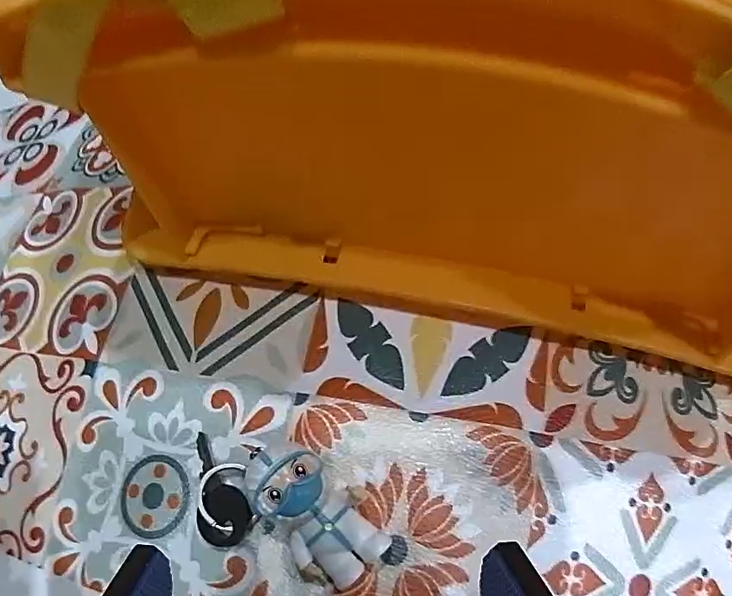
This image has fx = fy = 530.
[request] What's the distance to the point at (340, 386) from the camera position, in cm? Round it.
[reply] Depth: 20 cm.
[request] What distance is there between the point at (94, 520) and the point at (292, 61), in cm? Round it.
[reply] Close to 18 cm.
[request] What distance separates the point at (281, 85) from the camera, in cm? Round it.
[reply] Roughly 13 cm from the viewpoint.
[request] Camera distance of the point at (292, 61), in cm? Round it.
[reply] Around 12 cm.
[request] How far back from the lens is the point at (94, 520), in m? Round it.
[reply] About 0.18 m from the camera.
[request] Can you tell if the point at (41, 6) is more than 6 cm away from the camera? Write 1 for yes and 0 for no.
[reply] 1
